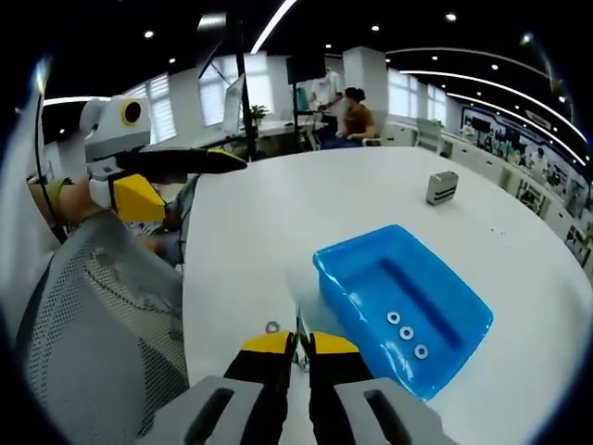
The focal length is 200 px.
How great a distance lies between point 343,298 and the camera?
15.7cm

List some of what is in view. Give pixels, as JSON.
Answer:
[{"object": "tweezers", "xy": [298, 326]}]

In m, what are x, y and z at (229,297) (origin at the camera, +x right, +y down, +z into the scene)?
(-0.083, 0.071, 0.218)

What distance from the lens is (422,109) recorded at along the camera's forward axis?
3871mm

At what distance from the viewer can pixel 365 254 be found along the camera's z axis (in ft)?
0.726

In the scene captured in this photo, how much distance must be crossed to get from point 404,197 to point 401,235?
0.764 feet

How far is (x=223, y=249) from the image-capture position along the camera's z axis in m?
0.288

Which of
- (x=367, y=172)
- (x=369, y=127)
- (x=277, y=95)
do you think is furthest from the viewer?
(x=277, y=95)

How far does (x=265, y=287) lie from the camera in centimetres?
22.8

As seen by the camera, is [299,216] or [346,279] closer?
[346,279]

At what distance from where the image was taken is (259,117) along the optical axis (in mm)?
2542

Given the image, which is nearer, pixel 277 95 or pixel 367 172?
pixel 367 172

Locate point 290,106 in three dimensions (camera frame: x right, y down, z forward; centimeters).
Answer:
(-18.2, -282.9, 353.7)

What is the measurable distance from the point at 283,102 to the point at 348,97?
8.383 ft

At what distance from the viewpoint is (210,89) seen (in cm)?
282.4

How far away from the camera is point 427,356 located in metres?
0.134

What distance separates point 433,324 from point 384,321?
0.060 metres

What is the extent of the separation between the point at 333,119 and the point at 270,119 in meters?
2.116
